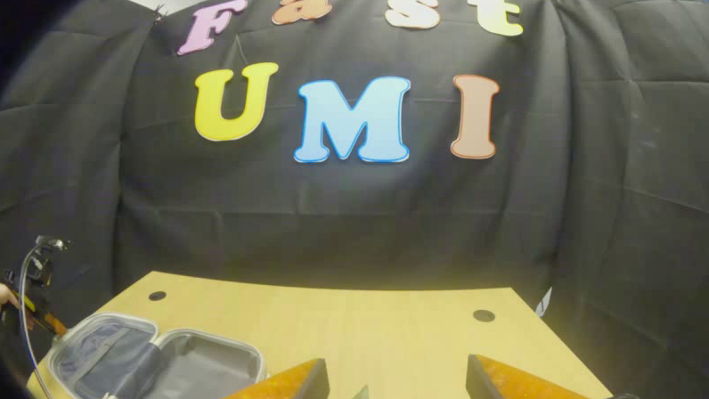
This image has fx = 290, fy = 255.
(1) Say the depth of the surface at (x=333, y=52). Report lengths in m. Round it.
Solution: It's 0.85 m away.
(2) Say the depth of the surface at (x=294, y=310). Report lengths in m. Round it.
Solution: It's 0.62 m away.
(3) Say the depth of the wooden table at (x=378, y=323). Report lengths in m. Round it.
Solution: It's 0.56 m away.
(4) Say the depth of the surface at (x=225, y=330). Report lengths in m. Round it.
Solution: It's 0.51 m away.
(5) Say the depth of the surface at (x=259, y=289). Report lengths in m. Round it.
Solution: It's 0.71 m away.
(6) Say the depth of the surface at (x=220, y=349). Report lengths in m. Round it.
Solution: It's 0.37 m away.
